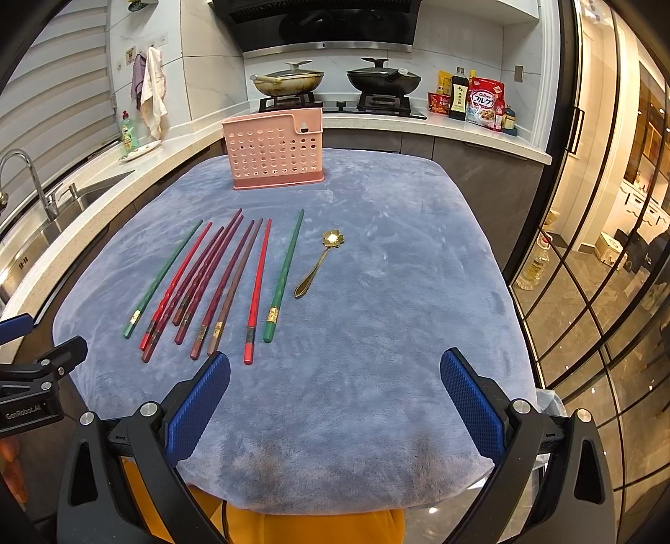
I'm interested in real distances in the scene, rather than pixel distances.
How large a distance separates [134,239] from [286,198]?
301 mm

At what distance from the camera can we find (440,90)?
1.004 meters

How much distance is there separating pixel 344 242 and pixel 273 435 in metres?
0.249

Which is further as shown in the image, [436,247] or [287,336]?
[436,247]

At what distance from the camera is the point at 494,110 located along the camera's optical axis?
0.803 m

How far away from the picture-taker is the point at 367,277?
300 millimetres

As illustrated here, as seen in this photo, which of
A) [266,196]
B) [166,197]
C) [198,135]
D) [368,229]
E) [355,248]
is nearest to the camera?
[355,248]

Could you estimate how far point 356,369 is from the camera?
220 mm

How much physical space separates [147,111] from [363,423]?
124.2 cm

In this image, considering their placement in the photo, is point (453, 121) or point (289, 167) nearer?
point (289, 167)

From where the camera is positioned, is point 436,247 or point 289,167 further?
point 289,167

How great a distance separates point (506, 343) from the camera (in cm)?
23.2

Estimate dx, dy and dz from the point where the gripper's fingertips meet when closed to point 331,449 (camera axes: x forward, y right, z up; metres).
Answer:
(0.040, -0.005, -0.092)

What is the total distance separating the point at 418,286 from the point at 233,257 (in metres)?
0.234

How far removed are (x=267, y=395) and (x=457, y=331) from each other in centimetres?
19.5

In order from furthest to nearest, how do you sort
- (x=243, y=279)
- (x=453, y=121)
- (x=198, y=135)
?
(x=453, y=121), (x=198, y=135), (x=243, y=279)

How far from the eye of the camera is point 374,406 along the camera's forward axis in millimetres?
195

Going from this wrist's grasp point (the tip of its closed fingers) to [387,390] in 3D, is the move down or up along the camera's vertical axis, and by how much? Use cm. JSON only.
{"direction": "down", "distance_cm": 5.7}

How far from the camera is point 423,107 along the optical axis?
3.672 feet

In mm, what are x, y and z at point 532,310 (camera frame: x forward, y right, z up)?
(1036, 991, -147)

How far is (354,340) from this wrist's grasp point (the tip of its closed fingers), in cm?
11.5

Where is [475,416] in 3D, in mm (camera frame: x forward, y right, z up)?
(74, 50, -48)

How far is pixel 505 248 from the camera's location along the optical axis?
106.4cm

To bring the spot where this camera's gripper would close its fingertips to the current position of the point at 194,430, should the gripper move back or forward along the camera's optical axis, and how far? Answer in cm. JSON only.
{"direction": "back", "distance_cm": 5.9}

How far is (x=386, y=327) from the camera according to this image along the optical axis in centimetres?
25.2

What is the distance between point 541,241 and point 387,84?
1037 millimetres

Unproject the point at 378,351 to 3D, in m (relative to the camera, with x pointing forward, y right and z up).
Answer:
(0.233, 0.038, -0.065)
